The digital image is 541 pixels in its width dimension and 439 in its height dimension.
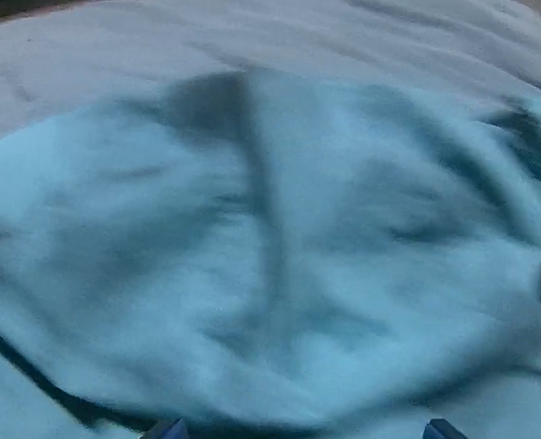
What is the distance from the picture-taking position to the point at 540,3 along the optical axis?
217.7 cm

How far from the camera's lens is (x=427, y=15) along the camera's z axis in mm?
787

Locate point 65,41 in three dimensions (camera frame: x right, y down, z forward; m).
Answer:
(-0.306, -0.278, 0.677)

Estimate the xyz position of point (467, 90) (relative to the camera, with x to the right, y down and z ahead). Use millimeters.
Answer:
(214, -150, 514)

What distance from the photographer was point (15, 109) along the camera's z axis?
0.501 meters

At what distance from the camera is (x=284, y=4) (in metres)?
0.839

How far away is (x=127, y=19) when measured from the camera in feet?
2.476

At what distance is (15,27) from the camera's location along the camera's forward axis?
0.771 meters

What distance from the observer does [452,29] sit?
74.4 cm

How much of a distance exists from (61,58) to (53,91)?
0.393 ft

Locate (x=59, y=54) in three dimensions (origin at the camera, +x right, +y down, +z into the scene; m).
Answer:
(-0.294, -0.242, 0.634)

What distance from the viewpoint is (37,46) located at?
2.190ft

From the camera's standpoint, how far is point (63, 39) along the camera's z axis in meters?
0.687
